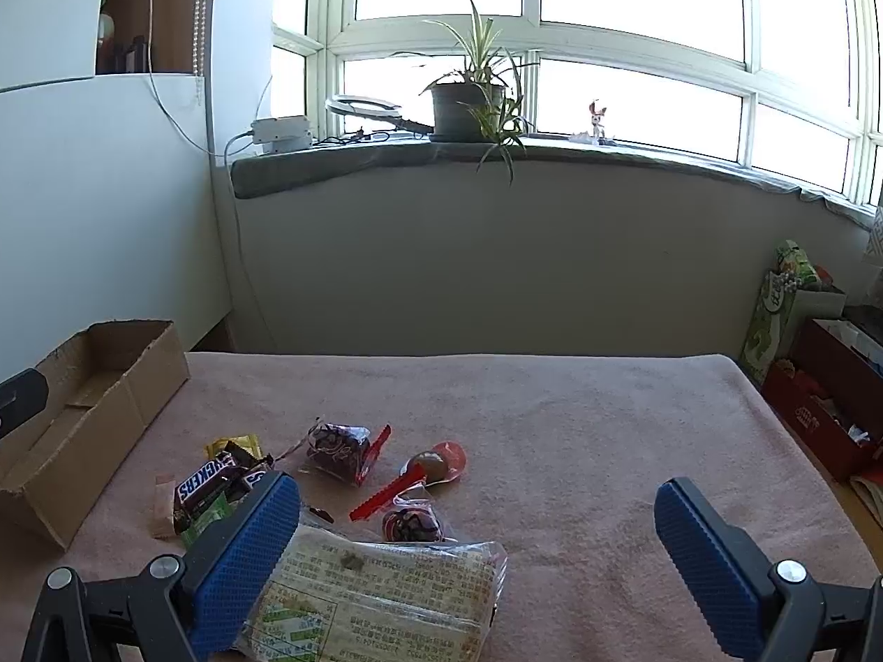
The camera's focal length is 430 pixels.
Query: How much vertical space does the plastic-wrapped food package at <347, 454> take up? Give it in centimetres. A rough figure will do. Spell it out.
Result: three centimetres
